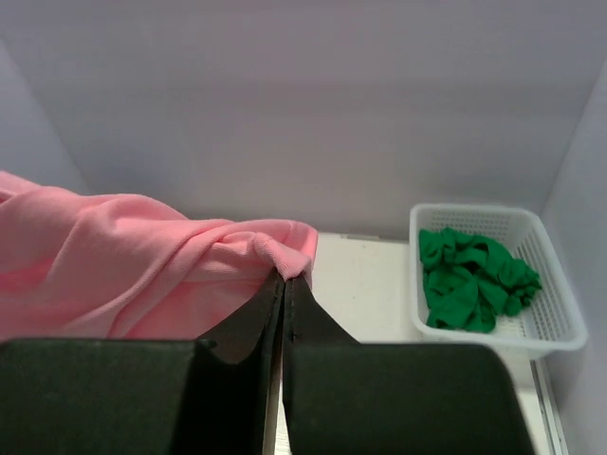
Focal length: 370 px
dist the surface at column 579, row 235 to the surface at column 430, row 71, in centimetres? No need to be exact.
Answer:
38
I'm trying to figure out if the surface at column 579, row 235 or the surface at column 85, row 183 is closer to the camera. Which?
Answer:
surface at column 579, row 235
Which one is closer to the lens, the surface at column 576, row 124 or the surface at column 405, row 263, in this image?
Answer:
surface at column 576, row 124
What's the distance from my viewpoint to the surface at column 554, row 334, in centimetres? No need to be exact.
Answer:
62
